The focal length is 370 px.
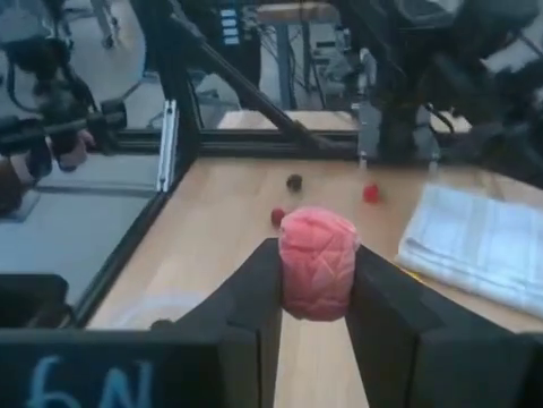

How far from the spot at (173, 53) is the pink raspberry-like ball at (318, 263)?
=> 22 inches.
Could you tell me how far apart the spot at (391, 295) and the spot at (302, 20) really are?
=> 73 inches.
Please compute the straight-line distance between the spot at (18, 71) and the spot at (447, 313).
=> 25 inches.
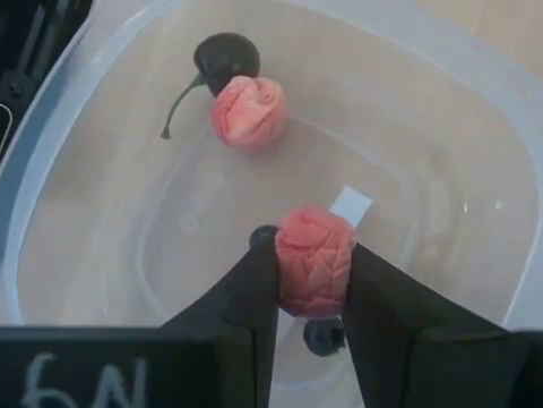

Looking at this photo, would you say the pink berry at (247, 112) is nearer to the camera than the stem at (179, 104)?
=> Yes.
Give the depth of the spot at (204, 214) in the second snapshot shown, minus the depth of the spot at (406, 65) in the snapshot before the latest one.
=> -13 inches.
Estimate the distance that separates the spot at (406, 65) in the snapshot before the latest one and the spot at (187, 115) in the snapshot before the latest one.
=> 14 inches.
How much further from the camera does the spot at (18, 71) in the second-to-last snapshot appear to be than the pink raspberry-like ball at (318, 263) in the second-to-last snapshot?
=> 17 inches.
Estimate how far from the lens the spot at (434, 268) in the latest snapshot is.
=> 5 inches.
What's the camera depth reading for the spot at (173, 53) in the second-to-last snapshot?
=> 22 inches.
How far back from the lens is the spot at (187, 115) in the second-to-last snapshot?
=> 25 inches.
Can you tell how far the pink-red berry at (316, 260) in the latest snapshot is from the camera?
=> 4 inches.
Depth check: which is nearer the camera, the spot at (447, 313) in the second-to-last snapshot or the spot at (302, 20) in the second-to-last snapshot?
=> The spot at (447, 313) in the second-to-last snapshot.
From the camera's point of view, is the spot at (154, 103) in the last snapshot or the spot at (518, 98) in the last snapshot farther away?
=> The spot at (154, 103) in the last snapshot.
